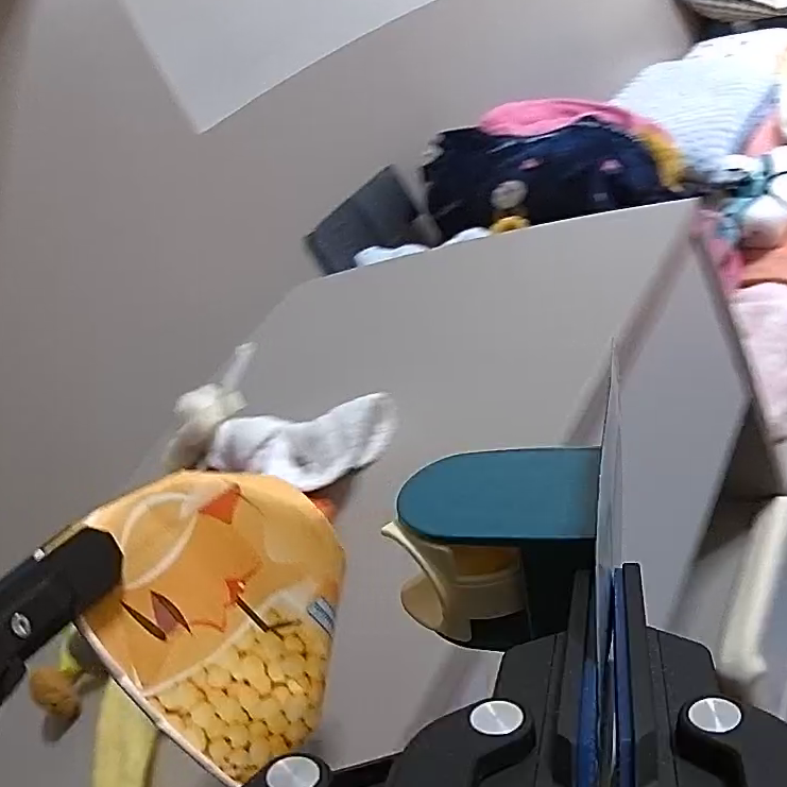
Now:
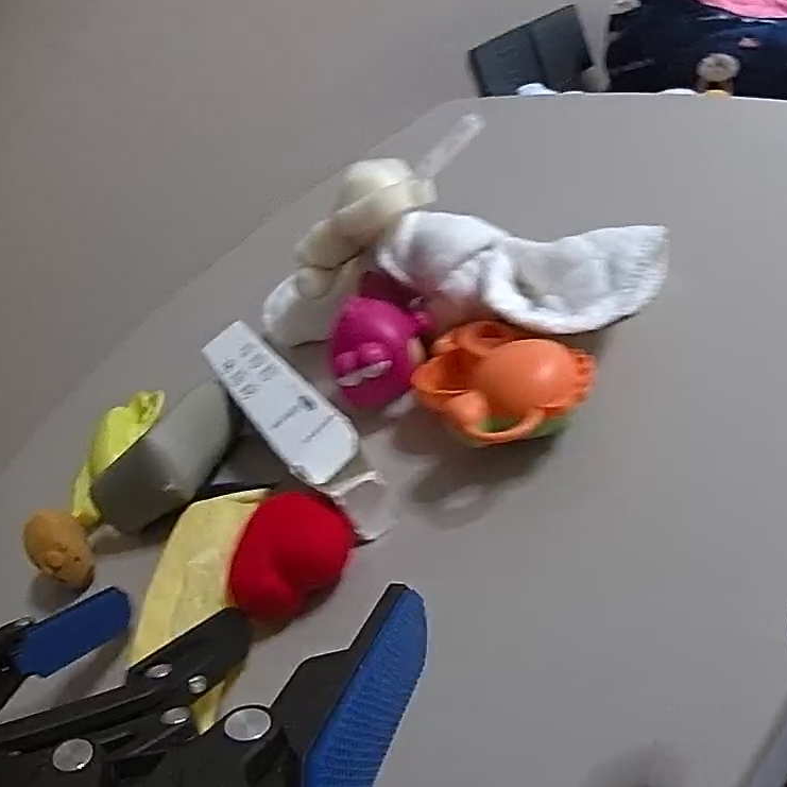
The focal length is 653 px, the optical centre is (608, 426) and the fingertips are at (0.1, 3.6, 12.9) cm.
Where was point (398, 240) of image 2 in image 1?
[217, 445]
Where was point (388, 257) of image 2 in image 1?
[214, 458]
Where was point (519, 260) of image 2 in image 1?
[293, 440]
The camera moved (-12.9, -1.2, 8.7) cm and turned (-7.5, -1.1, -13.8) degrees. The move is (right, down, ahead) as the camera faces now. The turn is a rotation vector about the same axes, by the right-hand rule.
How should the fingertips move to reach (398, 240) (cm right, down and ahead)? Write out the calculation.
In image 1: (217, 445)
Lens distortion: too large to triangulate
Depth: about 25.1 cm
Right of the camera: about -8.6 cm
Down from the camera: about -7.7 cm
Offset = (right, down, depth) - fingertips = (-8.6, -7.7, 25.1) - (0.1, 3.6, 12.9) = (-8.7, -11.3, 12.2) cm
If I closed now, would that point be between the fingertips? no
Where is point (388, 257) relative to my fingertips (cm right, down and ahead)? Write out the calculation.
In image 1: (214, 458)
Lens distortion: too large to triangulate
Depth: about 25.2 cm
Right of the camera: about -9.1 cm
Down from the camera: about -7.0 cm
Offset = (right, down, depth) - fingertips = (-9.1, -7.0, 25.2) - (0.1, 3.6, 12.9) = (-9.2, -10.6, 12.3) cm
If I closed now, would that point be between the fingertips? no
